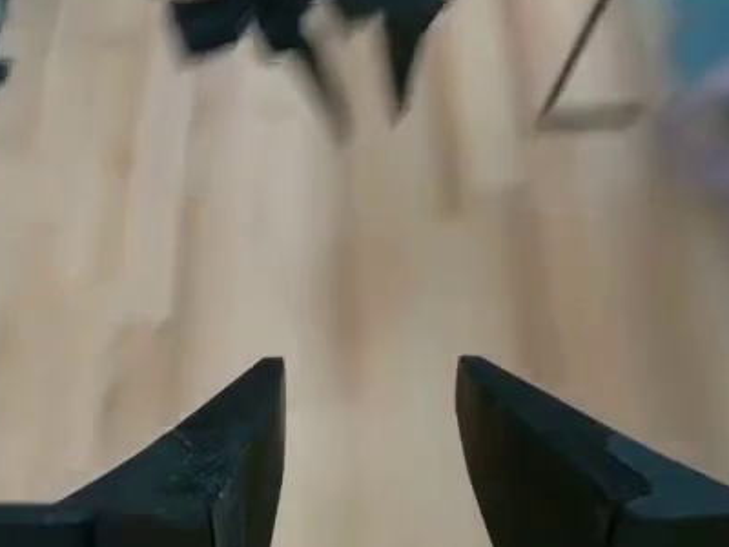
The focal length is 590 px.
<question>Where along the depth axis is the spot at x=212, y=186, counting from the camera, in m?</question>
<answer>Approximately 0.479 meters.</answer>
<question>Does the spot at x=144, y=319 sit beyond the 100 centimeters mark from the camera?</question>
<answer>No.</answer>
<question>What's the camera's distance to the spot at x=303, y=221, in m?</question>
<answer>Approximately 0.468 meters.</answer>
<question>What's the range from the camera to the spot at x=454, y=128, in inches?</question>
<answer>Approximately 19.7 inches.</answer>
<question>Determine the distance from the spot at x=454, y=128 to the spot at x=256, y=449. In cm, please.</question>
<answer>Approximately 45.8 centimeters.</answer>
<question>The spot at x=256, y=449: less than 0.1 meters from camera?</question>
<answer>Yes.</answer>
